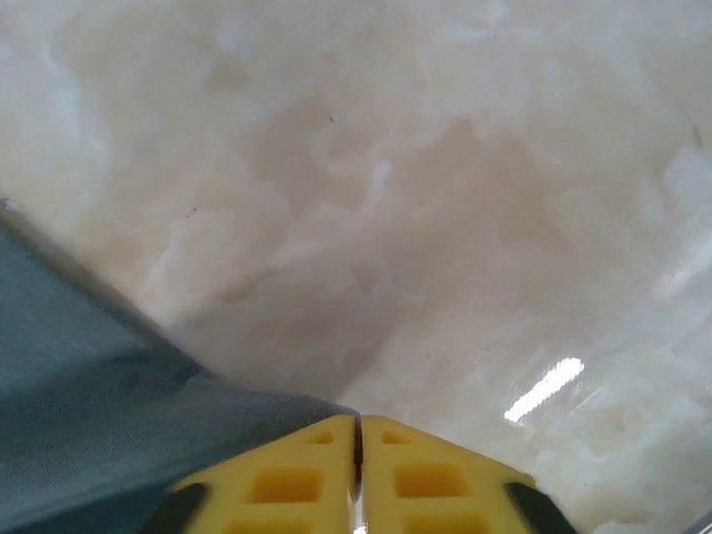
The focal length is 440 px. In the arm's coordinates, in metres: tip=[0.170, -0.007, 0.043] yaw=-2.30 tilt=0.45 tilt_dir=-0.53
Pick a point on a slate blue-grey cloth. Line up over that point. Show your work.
Slate blue-grey cloth: at (109, 416)
Spot straight below the gripper: (369, 389)
Error right in the picture ≈ -0.082 m
Error up in the picture ≈ -0.010 m
Picture right, in the arm's axes = (cos(yaw), sin(yaw)) = (cos(-2.30), sin(-2.30)) = (-0.666, -0.746)
Picture up, in the arm's axes = (-sin(yaw), cos(yaw)) = (0.746, -0.666)
Move = error right × picture right + error up × picture up = -0.082 × (-0.666, -0.746) + (-0.010) × (0.746, -0.666) = (0.047, 0.068) m
Goal = tip + move = (0.170, -0.007) + (0.047, 0.068) = (0.217, 0.061) m
Distance to move = √(0.047² + 0.068²) = 0.083 m
Already lined up (within 0.02 m)? 0.083 ≥ 0.02, so no
